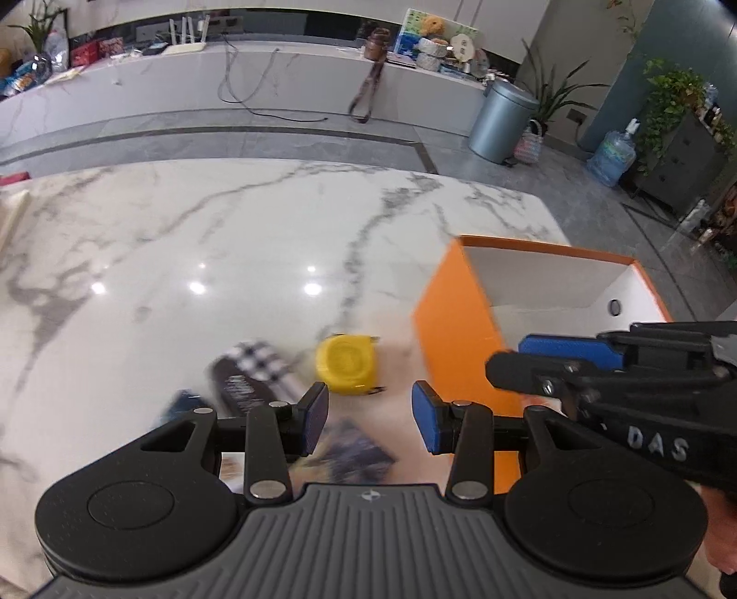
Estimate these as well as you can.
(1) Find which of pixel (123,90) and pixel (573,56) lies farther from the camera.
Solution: pixel (573,56)
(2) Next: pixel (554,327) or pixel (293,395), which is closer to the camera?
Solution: pixel (293,395)
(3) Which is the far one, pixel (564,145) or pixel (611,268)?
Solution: pixel (564,145)
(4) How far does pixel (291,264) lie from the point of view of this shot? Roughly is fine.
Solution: 368 mm
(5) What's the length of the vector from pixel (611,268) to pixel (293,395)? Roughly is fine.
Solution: 402 mm
